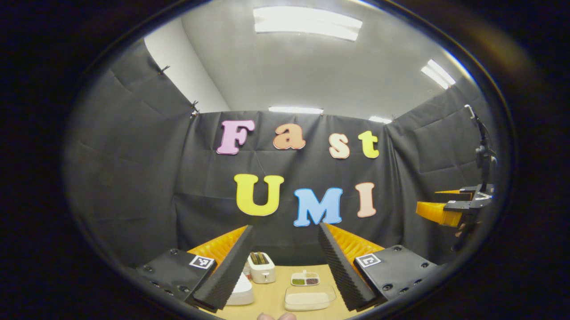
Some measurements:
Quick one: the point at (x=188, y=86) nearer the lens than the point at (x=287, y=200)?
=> nope
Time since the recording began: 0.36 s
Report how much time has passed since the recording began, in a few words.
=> 0.36 s
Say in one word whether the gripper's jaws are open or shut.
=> Open
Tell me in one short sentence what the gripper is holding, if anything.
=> The gripper isn't holding anything.
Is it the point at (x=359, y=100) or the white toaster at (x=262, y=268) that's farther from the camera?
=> the point at (x=359, y=100)
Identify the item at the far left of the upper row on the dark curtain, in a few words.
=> A pink letter F
